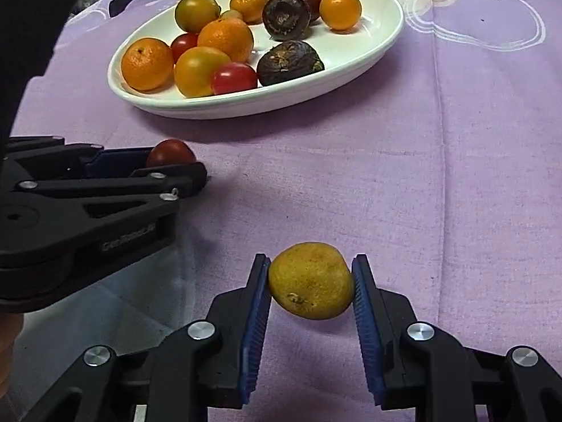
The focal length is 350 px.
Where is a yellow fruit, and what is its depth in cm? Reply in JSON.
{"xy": [311, 281], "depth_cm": 10.4}
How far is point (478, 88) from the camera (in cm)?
22.2
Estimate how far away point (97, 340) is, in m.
0.137
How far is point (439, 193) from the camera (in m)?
0.173
